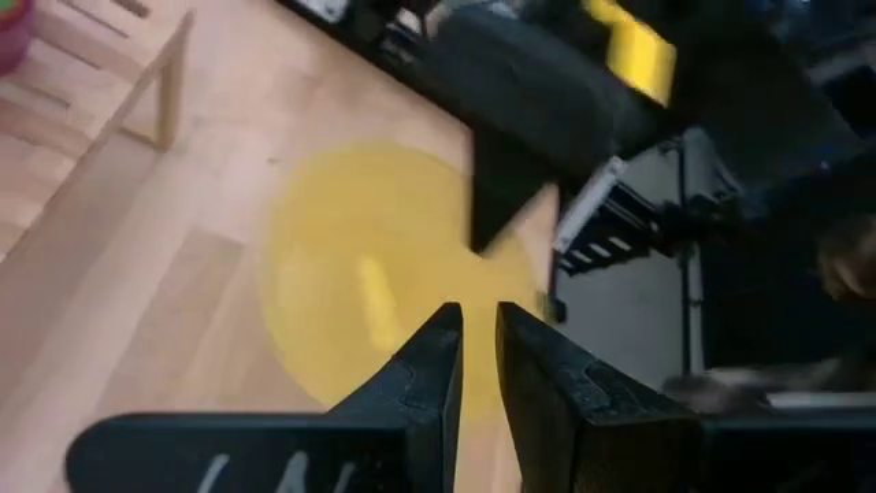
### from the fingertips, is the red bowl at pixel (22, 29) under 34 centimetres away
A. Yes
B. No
A.

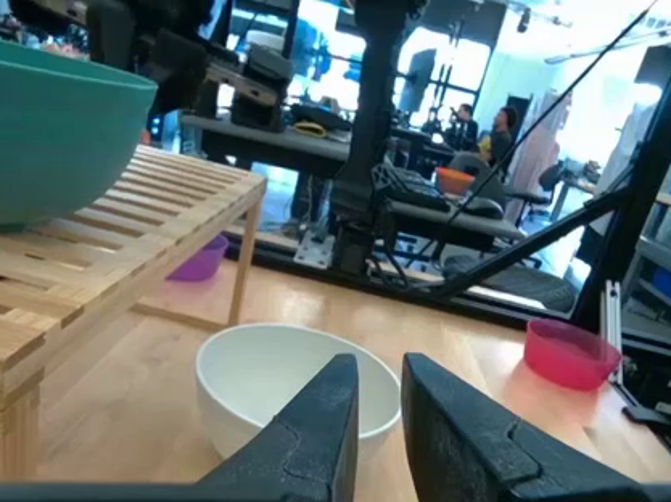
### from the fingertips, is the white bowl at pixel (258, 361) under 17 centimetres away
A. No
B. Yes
A.

